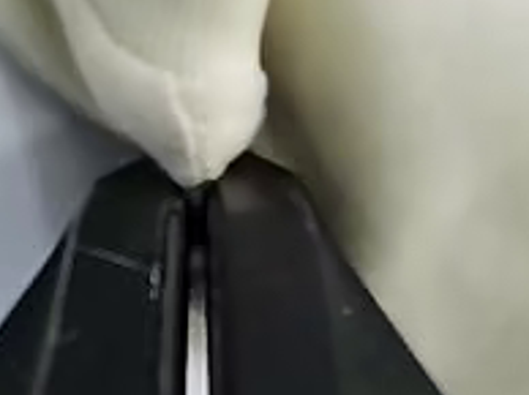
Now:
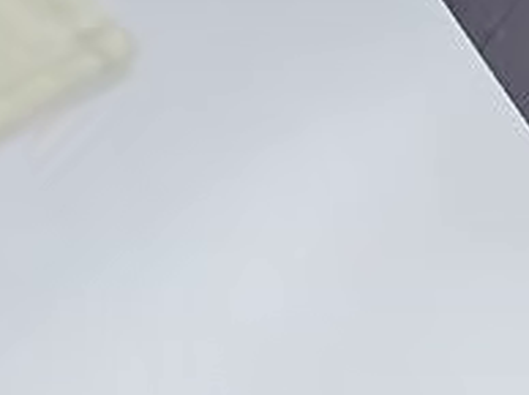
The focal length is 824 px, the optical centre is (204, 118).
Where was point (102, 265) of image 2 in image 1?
out of view
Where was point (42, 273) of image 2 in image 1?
out of view
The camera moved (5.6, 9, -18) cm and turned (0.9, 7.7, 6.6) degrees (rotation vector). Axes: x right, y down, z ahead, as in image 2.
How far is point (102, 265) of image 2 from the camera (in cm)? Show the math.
Match in image 1: out of view, so can't triangulate
Depth by eye ≈ 25.0 cm
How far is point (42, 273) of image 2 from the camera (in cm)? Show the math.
Match in image 1: out of view, so can't triangulate
Depth by eye ≈ 23.7 cm
